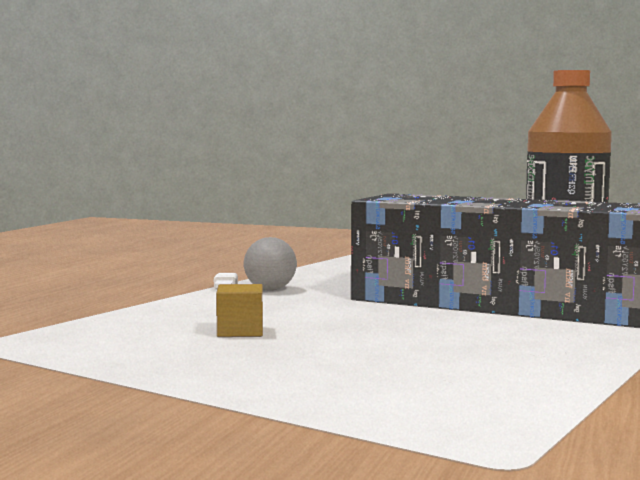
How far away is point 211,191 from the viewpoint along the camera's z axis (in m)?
4.129

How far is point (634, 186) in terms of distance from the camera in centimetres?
405.8

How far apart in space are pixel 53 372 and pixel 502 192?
375.3 cm

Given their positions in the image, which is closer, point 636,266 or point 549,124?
point 636,266

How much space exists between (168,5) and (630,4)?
79.62 inches

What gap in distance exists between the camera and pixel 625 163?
4046 millimetres

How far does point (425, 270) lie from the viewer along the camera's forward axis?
2.030ft

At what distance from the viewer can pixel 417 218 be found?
617 mm

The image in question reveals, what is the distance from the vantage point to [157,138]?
4106 mm

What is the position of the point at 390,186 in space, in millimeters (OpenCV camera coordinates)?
(318, -241, 4097)

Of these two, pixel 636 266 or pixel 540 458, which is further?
pixel 636 266

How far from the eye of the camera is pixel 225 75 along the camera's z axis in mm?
4058

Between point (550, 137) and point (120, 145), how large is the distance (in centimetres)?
355.4

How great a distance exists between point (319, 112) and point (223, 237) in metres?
3.128

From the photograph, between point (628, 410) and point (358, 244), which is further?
point (358, 244)

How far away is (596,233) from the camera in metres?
0.567

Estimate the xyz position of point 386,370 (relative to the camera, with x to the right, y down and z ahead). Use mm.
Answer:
(34, 67, 467)
